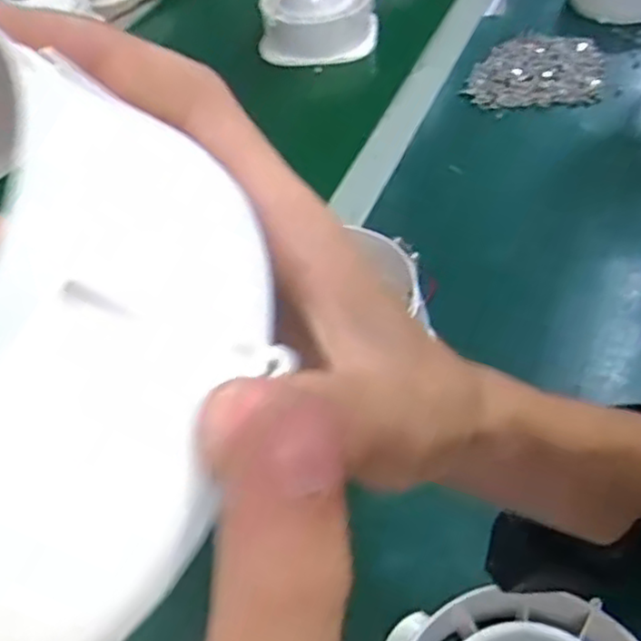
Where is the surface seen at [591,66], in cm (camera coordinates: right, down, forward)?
(28.3, -26.5, 69.1)

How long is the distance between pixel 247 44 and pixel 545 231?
0.813m

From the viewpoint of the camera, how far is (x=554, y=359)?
0.473 metres

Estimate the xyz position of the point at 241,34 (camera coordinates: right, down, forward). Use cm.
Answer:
(-13.7, -49.5, 118.0)

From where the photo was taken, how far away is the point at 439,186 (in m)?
0.617

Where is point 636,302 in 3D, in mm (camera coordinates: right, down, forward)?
(237, -13, 499)

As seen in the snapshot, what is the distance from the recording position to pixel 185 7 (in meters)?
1.131

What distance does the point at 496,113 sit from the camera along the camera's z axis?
0.671 metres

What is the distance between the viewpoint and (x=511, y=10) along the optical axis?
0.804 meters

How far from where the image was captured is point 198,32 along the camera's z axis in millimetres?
1172

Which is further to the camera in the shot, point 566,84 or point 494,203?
point 566,84

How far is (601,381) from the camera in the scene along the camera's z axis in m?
0.459

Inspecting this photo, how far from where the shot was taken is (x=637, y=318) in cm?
48.9

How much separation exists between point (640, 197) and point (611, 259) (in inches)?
3.66

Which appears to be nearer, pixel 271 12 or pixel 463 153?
pixel 463 153

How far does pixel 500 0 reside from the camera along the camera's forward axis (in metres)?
0.811

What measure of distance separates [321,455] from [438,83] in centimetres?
74.2

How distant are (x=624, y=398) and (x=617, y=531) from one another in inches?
7.97

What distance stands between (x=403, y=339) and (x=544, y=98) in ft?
1.912

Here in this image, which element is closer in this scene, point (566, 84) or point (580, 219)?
point (580, 219)

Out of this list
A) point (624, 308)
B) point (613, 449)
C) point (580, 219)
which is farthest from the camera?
point (580, 219)

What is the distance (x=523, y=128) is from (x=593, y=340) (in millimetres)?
265

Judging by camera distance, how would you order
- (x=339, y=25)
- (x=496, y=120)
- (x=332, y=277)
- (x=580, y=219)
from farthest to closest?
1. (x=339, y=25)
2. (x=496, y=120)
3. (x=580, y=219)
4. (x=332, y=277)
